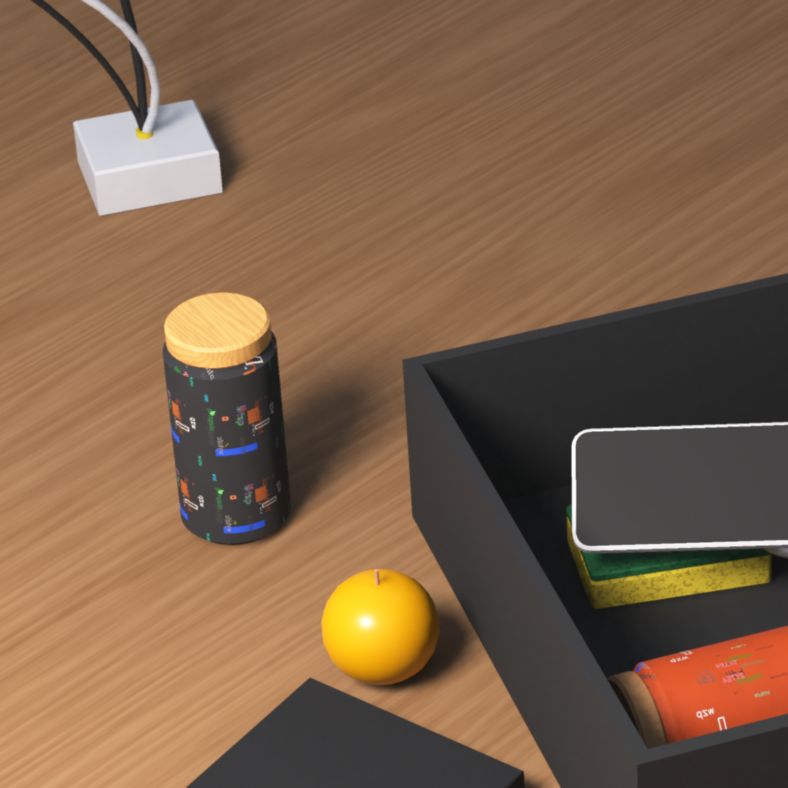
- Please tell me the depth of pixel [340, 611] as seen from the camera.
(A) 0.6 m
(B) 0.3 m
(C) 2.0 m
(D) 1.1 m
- (C) 2.0 m
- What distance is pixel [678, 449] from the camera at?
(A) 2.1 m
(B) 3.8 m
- (A) 2.1 m
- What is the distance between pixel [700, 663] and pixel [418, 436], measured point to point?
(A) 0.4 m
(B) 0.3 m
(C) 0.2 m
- (B) 0.3 m
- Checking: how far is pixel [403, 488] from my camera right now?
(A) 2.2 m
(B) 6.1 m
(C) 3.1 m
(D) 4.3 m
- (A) 2.2 m
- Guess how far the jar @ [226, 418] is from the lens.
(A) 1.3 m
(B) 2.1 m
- (B) 2.1 m
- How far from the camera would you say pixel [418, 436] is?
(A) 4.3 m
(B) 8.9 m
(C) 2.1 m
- (C) 2.1 m
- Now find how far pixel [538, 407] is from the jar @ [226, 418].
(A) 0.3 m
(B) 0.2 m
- (B) 0.2 m
